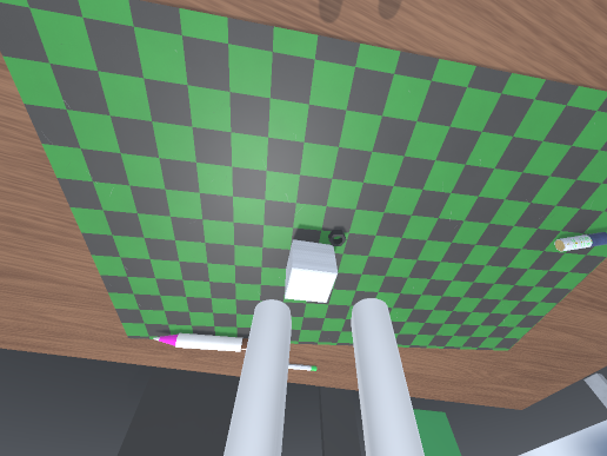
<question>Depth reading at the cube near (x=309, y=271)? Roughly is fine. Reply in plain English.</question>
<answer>26 cm or so.</answer>
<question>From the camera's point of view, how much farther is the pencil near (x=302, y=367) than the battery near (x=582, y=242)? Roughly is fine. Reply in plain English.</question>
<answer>I'd say 17 cm.</answer>
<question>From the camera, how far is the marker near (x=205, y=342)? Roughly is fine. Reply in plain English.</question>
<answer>It's roughly 38 cm from the lens.</answer>
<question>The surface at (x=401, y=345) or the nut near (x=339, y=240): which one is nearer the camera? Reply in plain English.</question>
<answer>The nut near (x=339, y=240) is nearer.</answer>
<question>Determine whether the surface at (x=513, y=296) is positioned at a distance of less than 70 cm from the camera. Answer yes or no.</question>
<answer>Yes</answer>
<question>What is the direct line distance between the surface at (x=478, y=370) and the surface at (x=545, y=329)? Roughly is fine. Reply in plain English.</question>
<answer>Around 14 cm.</answer>
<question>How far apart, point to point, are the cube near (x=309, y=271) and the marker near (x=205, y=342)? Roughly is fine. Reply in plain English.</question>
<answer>Roughly 22 cm.</answer>
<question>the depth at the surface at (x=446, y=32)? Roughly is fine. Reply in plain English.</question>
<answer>Its depth is about 19 cm.</answer>
